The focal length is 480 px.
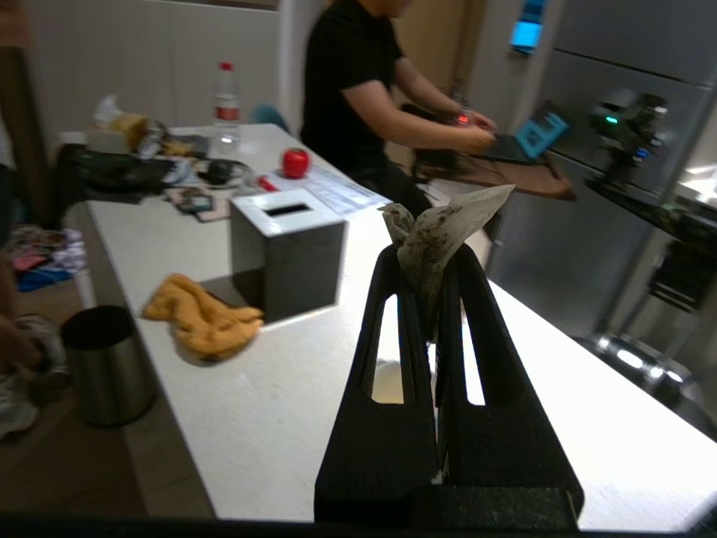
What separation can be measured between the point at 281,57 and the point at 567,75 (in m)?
1.45

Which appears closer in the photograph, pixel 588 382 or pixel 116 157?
pixel 588 382

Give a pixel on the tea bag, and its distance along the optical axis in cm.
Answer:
[441,232], 12.2 cm

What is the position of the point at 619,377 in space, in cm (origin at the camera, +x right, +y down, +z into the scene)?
(38.9, 16.2, 69.7)

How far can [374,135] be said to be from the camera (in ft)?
5.01

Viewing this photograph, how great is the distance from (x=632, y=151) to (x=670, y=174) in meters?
0.29

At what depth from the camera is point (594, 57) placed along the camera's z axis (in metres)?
1.64

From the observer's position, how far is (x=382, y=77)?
1.48 m

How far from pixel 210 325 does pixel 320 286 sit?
0.564ft

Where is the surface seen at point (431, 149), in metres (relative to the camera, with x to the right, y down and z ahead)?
(0.236, -0.387, 1.560)

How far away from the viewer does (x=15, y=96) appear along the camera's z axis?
217.9 cm

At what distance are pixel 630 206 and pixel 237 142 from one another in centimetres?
114.6

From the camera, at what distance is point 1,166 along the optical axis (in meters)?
1.24

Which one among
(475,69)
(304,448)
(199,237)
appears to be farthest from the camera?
(475,69)

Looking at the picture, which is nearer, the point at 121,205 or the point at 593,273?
the point at 121,205

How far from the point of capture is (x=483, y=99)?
10.250ft

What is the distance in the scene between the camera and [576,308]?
1.83 meters

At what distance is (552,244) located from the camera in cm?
184.2
